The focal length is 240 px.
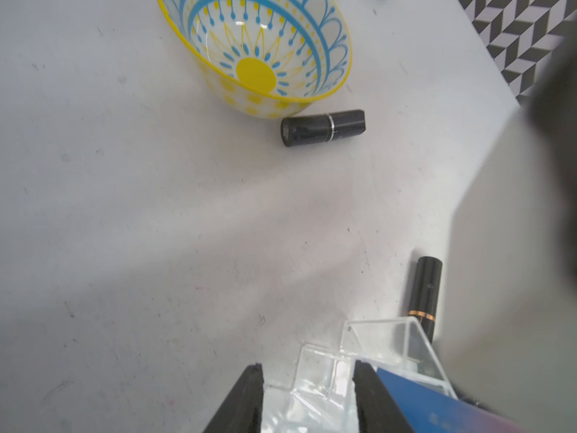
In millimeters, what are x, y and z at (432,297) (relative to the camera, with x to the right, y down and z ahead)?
(115, 61, 185)

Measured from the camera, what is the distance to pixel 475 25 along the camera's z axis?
437mm

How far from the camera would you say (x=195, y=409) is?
127 mm

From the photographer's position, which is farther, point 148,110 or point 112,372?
point 148,110

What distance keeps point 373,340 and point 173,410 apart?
5.26 inches

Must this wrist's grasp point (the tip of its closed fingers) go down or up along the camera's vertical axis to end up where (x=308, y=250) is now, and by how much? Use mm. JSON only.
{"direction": "up", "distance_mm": 32}

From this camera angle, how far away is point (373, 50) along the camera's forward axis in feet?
0.936

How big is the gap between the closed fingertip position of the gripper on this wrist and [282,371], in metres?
0.066

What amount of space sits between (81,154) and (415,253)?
255mm

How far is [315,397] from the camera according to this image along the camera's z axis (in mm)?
144

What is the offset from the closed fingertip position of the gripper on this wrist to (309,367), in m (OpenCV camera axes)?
(0.009, 0.035, 0.059)

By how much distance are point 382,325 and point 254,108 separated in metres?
0.174

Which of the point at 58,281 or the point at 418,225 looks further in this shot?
the point at 418,225

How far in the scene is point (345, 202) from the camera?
205 millimetres

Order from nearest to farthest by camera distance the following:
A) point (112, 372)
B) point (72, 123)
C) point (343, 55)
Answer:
point (112, 372)
point (72, 123)
point (343, 55)

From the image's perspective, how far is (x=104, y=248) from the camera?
0.453ft

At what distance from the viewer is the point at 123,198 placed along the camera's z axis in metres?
0.149

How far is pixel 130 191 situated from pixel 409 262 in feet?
0.712

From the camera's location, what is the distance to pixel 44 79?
6.15 inches

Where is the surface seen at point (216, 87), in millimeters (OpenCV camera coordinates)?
(-46, -78, 166)

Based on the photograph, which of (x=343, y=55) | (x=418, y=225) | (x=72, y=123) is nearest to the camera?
(x=72, y=123)

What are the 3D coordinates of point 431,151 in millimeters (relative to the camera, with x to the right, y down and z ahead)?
(160, -67, 268)

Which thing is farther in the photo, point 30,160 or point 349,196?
point 349,196

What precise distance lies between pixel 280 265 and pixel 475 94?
377 millimetres

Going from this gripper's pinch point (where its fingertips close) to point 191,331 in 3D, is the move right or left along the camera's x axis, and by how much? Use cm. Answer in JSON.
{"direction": "left", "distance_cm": 6.0}

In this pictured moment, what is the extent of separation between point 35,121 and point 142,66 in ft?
0.232

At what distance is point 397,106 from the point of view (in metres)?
0.270
